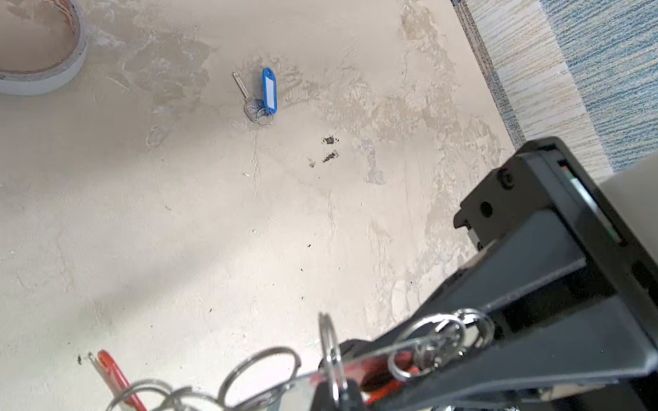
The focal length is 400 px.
- the blue key located at <268, 100> camera depth: 40.8 cm
- distance camera to the red strip located at <119, 382>: 31.1 cm
- dist the red strip located at <119, 382> to the point at <567, 3>: 72.0 cm
- measured depth of the point at <336, 214>: 44.3 cm
